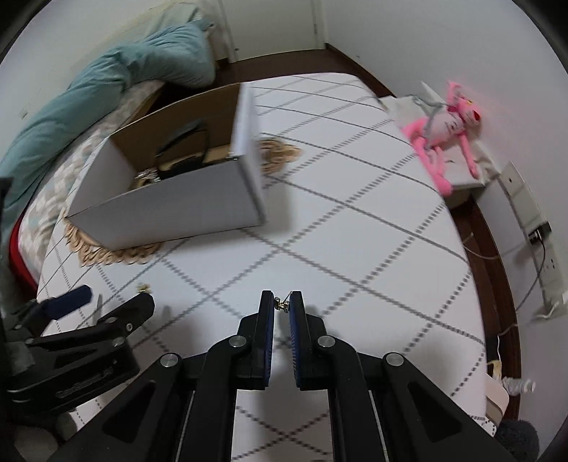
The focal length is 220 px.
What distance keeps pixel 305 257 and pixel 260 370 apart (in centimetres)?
10.4

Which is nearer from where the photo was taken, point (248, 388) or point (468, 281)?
point (248, 388)

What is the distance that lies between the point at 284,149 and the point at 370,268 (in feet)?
0.472

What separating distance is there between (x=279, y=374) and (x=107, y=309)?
17.3 centimetres

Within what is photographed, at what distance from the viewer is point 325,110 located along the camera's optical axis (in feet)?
0.820

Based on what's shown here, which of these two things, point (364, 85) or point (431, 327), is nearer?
point (431, 327)

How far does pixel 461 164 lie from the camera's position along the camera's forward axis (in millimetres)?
490

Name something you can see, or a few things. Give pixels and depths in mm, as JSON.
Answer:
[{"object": "pink plush toy", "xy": [443, 137], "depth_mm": 507}, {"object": "box", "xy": [182, 202], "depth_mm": 139}, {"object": "trinket", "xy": [143, 287], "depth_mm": 162}]

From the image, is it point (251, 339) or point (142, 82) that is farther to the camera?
point (142, 82)

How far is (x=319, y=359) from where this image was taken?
64 mm

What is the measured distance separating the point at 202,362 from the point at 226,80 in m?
1.868

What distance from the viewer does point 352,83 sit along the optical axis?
28.8 centimetres

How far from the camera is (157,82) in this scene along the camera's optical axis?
0.654 metres

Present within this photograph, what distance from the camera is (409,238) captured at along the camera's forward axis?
154 millimetres

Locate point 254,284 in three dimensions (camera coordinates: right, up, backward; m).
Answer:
(-0.021, -0.037, -0.153)

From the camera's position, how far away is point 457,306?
121 mm

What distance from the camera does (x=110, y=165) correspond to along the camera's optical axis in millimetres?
190

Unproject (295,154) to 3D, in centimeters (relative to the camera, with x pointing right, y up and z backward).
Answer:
(1.2, 7.6, -21.2)
